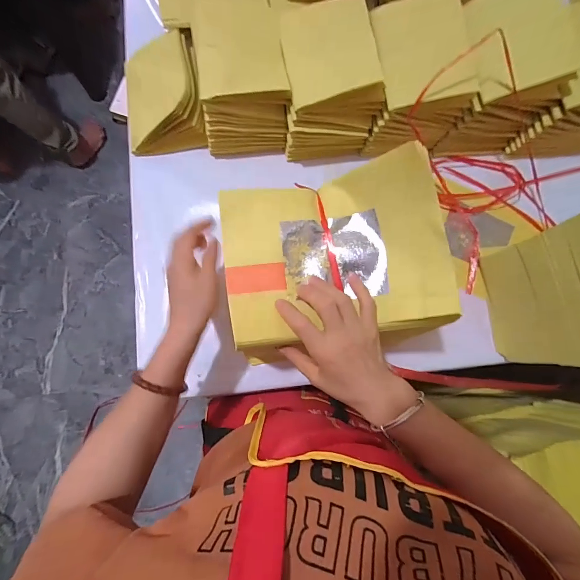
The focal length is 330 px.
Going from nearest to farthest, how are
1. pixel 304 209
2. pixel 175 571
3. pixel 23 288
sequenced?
pixel 175 571
pixel 304 209
pixel 23 288

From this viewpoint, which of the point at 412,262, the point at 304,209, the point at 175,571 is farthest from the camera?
the point at 304,209

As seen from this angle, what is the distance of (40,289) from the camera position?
1368mm

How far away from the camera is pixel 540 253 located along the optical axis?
0.39 meters

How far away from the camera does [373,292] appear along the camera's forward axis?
32.8 centimetres

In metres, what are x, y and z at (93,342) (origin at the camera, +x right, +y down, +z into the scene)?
(-0.807, 0.215, 1.349)

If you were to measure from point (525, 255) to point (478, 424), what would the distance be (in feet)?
1.07

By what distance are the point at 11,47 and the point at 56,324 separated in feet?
3.46

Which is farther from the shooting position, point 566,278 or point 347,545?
point 566,278

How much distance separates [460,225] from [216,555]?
0.53 m

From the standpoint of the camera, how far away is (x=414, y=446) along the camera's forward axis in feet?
0.95

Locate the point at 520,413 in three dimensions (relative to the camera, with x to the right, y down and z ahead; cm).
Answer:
(41.3, 22.2, 58.9)

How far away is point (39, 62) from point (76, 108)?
191mm

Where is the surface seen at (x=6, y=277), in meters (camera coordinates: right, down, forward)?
(-1.193, -0.052, 1.379)

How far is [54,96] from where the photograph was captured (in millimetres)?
1435

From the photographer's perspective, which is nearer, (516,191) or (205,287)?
(205,287)

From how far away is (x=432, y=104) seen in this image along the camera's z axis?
1.550 ft

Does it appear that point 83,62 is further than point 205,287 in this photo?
Yes

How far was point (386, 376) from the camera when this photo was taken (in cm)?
31.5

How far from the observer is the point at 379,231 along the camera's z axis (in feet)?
1.10

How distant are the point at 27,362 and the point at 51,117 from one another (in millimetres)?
965

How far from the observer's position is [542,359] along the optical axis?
0.42m

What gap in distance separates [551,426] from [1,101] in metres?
1.66
